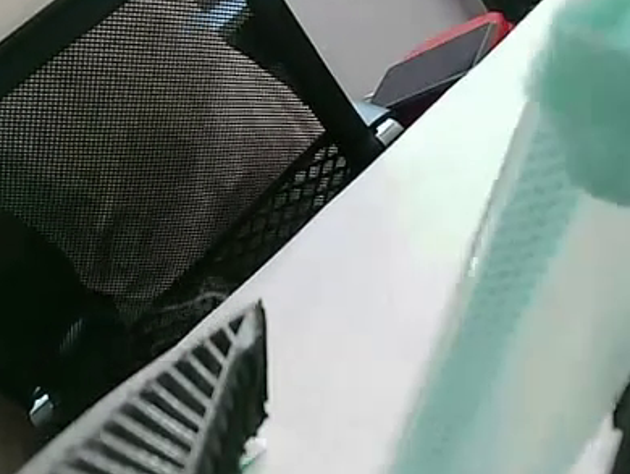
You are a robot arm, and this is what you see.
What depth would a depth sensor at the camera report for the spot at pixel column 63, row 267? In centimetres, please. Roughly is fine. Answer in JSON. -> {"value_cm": 78}
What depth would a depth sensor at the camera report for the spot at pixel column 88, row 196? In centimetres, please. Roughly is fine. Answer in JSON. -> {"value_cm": 75}
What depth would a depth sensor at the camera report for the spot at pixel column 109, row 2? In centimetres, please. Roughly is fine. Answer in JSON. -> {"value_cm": 64}
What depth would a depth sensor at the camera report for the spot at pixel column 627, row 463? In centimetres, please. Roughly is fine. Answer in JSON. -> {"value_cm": 9}
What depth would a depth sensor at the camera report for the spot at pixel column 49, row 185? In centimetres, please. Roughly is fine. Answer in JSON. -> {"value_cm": 73}
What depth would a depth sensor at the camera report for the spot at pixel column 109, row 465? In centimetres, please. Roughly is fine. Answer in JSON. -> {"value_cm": 9}
